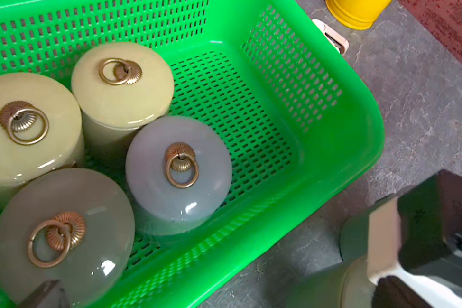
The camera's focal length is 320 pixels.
(1) Figure out the distance from the fingertips to the bright green basket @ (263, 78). Tell me briefly.
Solution: Close to 333 mm.
(2) Estimate how far the olive canister @ (16, 117) sits to the left or right of the gripper tips. Tell me briefly.
Solution: Close to 135 mm left.
(3) Determine the axial distance between the fingertips and the olive canister @ (16, 117). Answer in a sentence.
Solution: The olive canister @ (16, 117) is 126 mm ahead.
